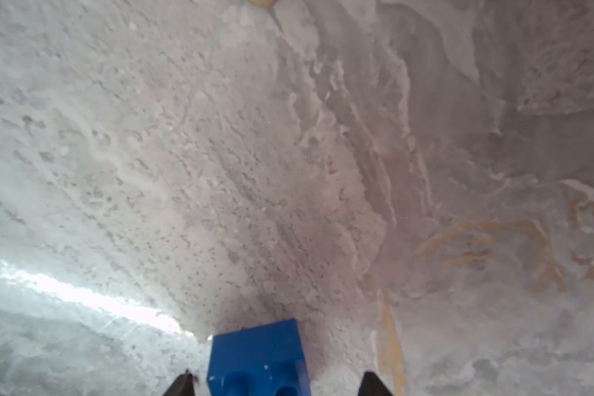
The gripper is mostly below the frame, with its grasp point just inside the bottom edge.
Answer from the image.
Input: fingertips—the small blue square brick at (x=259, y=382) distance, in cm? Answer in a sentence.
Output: Right now, the small blue square brick at (x=259, y=382) is 0.7 centimeters from the gripper tips.
